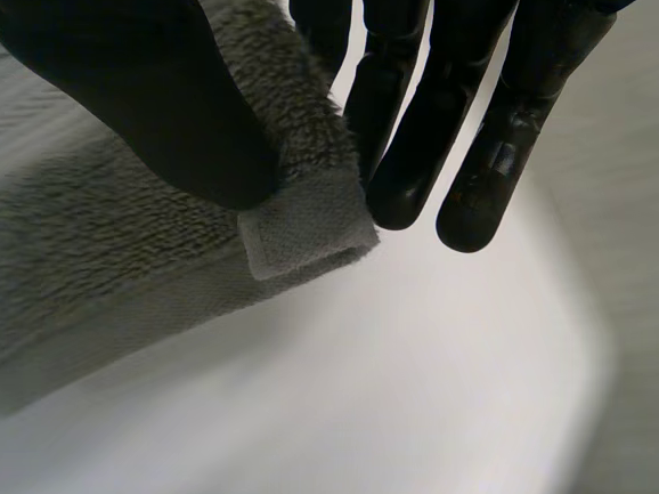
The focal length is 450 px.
the spot at pixel (578, 302) range from camera = 62.1 centimetres
measured distance the spot at pixel (657, 115) to the spot at pixel (617, 104) = 4.2 centimetres
dist the spot at pixel (547, 357) to the spot at pixel (578, 302) = 12.5 centimetres
the spot at pixel (554, 293) distance from viewpoint = 61.2 centimetres
